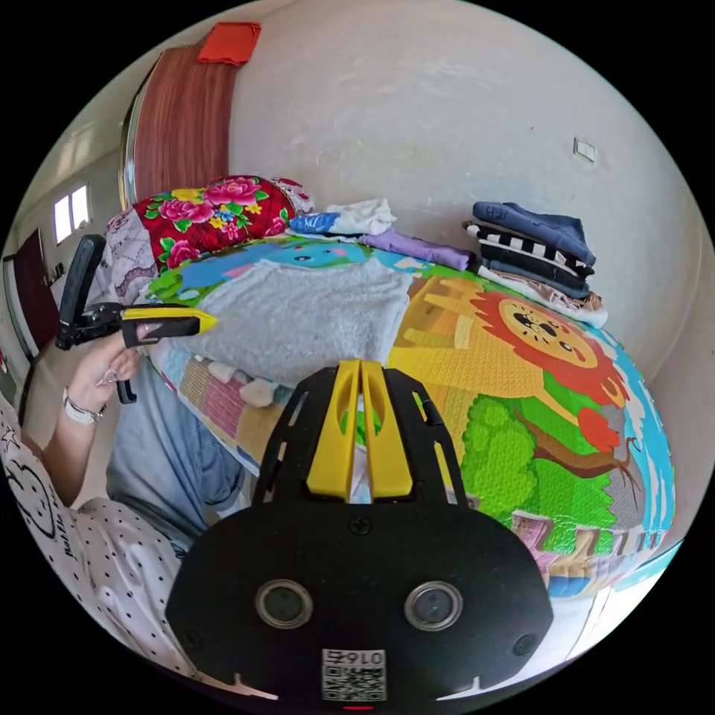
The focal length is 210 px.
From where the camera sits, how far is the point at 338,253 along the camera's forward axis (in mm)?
766

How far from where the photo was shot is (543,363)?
0.320 metres

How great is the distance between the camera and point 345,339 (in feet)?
0.932

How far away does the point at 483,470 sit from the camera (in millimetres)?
188

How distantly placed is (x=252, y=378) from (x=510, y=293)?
2.766ft

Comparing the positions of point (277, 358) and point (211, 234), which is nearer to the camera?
point (277, 358)

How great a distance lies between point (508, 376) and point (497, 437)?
12.7 cm

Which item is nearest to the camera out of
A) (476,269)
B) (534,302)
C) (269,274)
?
(269,274)

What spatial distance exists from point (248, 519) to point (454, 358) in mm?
335

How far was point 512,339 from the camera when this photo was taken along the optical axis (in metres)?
0.378

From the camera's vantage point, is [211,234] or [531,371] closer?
[531,371]

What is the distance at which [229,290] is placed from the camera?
377mm

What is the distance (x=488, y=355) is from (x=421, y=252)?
629mm

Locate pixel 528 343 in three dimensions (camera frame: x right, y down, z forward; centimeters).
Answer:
(36.5, -4.7, 37.0)

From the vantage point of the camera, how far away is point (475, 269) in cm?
76.2

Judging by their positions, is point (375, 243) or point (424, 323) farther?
point (375, 243)

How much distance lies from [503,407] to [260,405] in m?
0.323

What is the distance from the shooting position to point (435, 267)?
0.736 metres

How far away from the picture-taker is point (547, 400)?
252mm

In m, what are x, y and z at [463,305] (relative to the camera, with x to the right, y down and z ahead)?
(0.257, -0.148, 0.477)

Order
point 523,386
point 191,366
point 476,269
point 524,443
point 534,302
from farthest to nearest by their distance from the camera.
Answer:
point 476,269, point 534,302, point 191,366, point 523,386, point 524,443

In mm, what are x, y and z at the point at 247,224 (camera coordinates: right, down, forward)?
(-584, -726, 855)

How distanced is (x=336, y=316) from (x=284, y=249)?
27.34 inches
